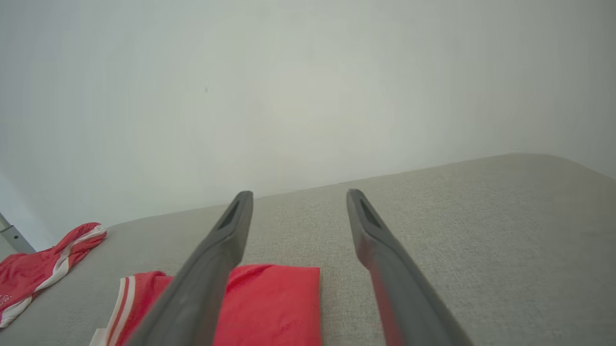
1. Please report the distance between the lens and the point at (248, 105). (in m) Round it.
Roughly 0.58 m.
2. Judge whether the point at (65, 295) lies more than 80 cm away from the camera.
No.
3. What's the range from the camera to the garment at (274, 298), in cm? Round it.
Roughly 21 cm.
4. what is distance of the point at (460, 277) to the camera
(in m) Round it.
Roughly 0.22 m.
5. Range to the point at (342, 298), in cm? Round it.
Roughly 23 cm.
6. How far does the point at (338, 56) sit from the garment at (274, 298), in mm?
Roughly 504 mm.
